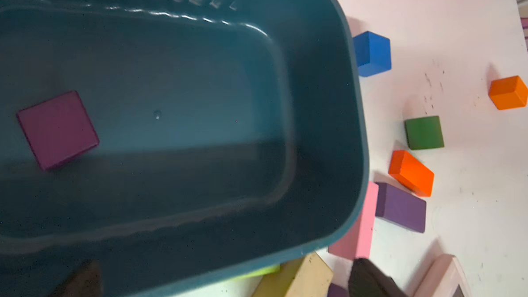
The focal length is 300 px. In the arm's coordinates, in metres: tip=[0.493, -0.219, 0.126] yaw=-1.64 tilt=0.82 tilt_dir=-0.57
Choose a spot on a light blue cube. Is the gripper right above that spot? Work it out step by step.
Light blue cube: at (371, 46)
Where the gripper would land: (149, 233)
Error right in the picture ≈ 0.186 m
Error up in the picture ≈ 0.141 m
Picture right, in the arm's axes = (cos(yaw), sin(yaw)) = (cos(-1.64), sin(-1.64)) = (-0.069, -0.998)
Picture up, in the arm's axes = (-sin(yaw), cos(yaw)) = (0.998, -0.069)
Move = error right × picture right + error up × picture up = 0.186 × (-0.069, -0.998) + 0.141 × (0.998, -0.069) = (0.128, -0.195) m
New position = tip + move = (0.493, -0.219) + (0.128, -0.195) = (0.621, -0.414) m
Distance to move = √(0.128² + (-0.195)²) = 0.233 m
Lined up (within 0.02 m)? 0.233 ≥ 0.02, so no
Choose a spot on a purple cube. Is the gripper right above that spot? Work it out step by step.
Purple cube: at (56, 123)
Where the gripper would land: (149, 233)
Error right in the picture ≈ -0.055 m
Error up in the picture ≈ 0.054 m
Picture right, in the arm's axes = (cos(yaw), sin(yaw)) = (cos(-1.64), sin(-1.64)) = (-0.069, -0.998)
Picture up, in the arm's axes = (-sin(yaw), cos(yaw)) = (0.998, -0.069)
Move = error right × picture right + error up × picture up = -0.055 × (-0.069, -0.998) + 0.054 × (0.998, -0.069) = (0.058, 0.051) m
New position = tip + move = (0.493, -0.219) + (0.058, 0.051) = (0.551, -0.168) m
Distance to move = √(0.058² + 0.051²) = 0.077 m
Lined up (within 0.02 m)? 0.077 ≥ 0.02, so no
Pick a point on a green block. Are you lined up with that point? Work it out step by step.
Green block: at (425, 136)
Where the gripper would land: (149, 233)
Error right in the picture ≈ 0.268 m
Error up in the picture ≈ 0.071 m
Picture right, in the arm's axes = (cos(yaw), sin(yaw)) = (cos(-1.64), sin(-1.64)) = (-0.069, -0.998)
Picture up, in the arm's axes = (-sin(yaw), cos(yaw)) = (0.998, -0.069)
Move = error right × picture right + error up × picture up = 0.268 × (-0.069, -0.998) + 0.071 × (0.998, -0.069) = (0.052, -0.272) m
New position = tip + move = (0.493, -0.219) + (0.052, -0.272) = (0.545, -0.491) m
Distance to move = √(0.052² + (-0.272)²) = 0.277 m
Lined up (within 0.02 m)? 0.277 ≥ 0.02, so no
